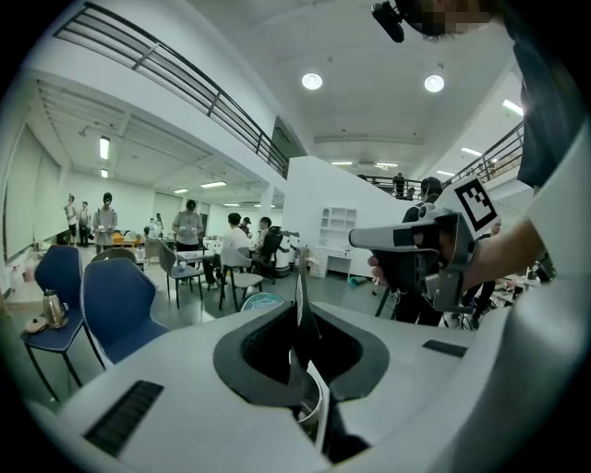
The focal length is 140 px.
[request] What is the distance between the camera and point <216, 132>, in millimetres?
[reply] 2139
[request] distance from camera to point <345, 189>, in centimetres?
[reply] 424.8
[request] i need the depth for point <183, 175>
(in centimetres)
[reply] 398.9
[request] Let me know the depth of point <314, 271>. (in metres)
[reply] 4.103
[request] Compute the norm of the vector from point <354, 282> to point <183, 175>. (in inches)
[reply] 255.6
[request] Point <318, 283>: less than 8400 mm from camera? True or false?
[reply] True.
